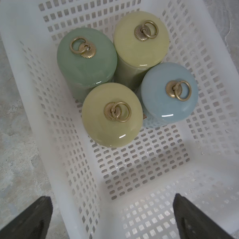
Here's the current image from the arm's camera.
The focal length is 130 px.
grip width for the green canister at pixel <86, 59> (centimetres): 7.5
the green canister at pixel <86, 59> z-depth (centimetres): 16.9
range the green canister at pixel <86, 59> to the blue canister at pixel <169, 92> (centimetres): 11.3
